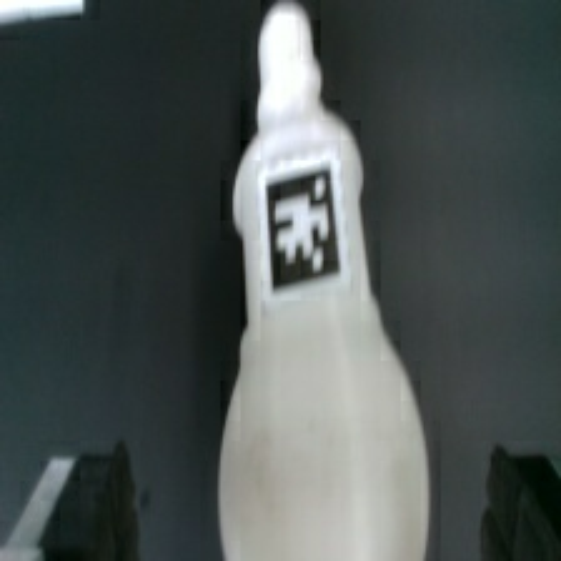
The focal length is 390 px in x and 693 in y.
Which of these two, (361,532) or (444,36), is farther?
(444,36)

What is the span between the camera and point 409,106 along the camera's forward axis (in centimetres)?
17.1

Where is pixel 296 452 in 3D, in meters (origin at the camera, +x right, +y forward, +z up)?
(0.003, 0.092, -0.023)

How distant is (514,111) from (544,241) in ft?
0.113

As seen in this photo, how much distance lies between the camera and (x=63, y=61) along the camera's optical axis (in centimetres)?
16.3

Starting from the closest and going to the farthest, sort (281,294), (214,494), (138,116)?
(281,294)
(214,494)
(138,116)

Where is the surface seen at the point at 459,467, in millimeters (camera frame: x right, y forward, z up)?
(66, 149, -40)

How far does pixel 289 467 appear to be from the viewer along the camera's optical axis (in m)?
0.092

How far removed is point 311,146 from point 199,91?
0.067 m

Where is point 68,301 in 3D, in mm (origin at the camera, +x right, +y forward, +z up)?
(-80, 148, -5)

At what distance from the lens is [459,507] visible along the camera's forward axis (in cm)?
14.6

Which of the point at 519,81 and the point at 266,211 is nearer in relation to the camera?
the point at 266,211

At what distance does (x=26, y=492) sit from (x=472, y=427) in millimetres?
162

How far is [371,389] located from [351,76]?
0.099m

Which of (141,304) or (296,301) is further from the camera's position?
(141,304)

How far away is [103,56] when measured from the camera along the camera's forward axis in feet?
0.539

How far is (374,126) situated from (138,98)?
98 mm

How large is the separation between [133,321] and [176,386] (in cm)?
2.1

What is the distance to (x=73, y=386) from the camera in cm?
14.3

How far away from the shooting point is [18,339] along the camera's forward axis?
144 millimetres

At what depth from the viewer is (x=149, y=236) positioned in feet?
0.506

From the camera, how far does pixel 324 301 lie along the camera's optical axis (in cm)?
10.6

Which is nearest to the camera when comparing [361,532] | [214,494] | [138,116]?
[361,532]
